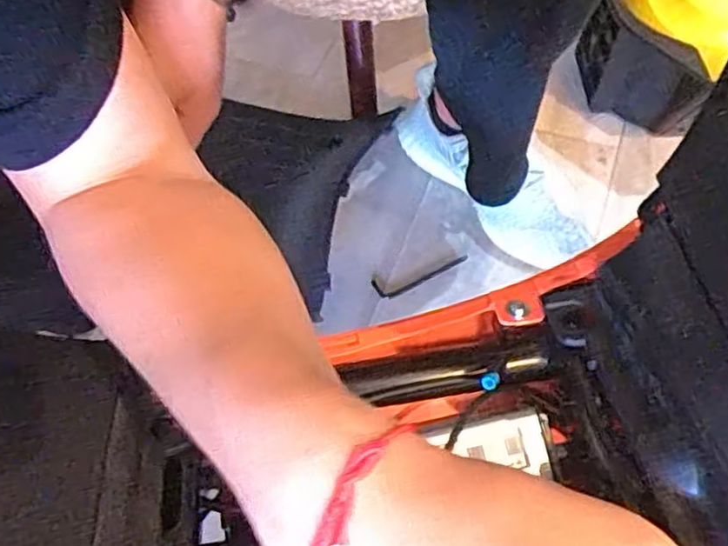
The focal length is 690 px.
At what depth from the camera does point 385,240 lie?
0.756 meters

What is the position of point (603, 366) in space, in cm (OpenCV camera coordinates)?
(13.5, 5.3, 38.9)

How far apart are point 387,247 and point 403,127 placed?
0.161 m

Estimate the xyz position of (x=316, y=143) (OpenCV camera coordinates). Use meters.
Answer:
(-0.054, -0.147, 0.776)

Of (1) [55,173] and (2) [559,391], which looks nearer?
(1) [55,173]

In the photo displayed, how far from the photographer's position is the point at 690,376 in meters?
0.339

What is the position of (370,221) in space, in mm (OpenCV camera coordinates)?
(7, -58, 776)

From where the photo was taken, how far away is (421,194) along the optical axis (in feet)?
2.631

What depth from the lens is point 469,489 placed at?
0.558 feet

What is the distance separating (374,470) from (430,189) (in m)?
0.650

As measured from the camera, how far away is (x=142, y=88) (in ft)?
1.004

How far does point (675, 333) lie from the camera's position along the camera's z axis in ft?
1.155

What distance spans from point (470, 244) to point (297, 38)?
1.222ft

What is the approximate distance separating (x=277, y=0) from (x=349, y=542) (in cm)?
63.9

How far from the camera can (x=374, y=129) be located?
78.7cm

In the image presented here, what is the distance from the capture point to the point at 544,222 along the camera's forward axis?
717 mm

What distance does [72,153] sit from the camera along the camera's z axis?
11.48 inches

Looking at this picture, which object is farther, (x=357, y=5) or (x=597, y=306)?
(x=357, y=5)

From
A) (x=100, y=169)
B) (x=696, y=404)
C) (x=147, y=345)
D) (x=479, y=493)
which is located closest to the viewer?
(x=479, y=493)

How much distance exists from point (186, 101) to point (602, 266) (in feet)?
0.863

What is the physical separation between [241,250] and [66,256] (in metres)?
0.087

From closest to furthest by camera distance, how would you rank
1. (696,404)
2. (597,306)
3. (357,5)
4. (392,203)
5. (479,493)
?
(479,493) < (696,404) < (597,306) < (357,5) < (392,203)

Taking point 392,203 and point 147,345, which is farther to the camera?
point 392,203
